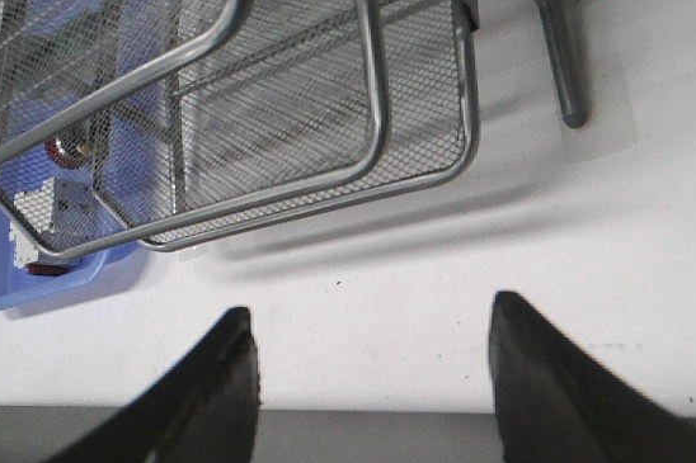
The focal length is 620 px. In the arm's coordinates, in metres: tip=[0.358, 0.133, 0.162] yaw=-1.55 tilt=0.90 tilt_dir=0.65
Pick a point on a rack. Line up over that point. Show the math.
Rack: at (368, 78)
Going straight down, the gripper lands at: (634, 367)
Gap right in the image ≈ -0.034 m
Gap up in the image ≈ 0.086 m
Image right, in the arm's axes = (cos(yaw), sin(yaw)) = (cos(-1.55), sin(-1.55)) = (0.021, -1.000)
Image up, in the arm's axes = (-sin(yaw), cos(yaw)) = (1.000, 0.021)
Move = gap right × image right + gap up × image up = -0.034 × (0.021, -1.000) + 0.086 × (1.000, 0.021) = (0.085, 0.036) m
New position = tip + move = (0.358, 0.133) + (0.085, 0.036) = (0.443, 0.169) m
Length of the move = √(0.085² + 0.036²) = 0.092 m
Lined up before moving (within 0.02 m)? 0.092 ≥ 0.02, so no
